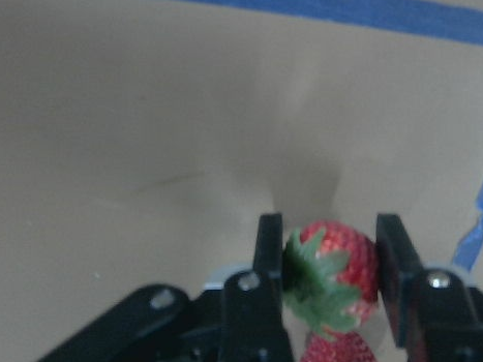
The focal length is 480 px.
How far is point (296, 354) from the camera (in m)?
0.19
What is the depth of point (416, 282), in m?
0.11
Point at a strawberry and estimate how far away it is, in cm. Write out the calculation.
Pixel: (343, 359)
Edge pixels: (302, 356), (373, 356)
Size in the image = 373 - 302 = 71 px
True size ≈ 2.7 cm
Depth = focal length * true size / size in the image = 480 * 2.7 / 71 = 18.3 cm
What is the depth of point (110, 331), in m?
0.10
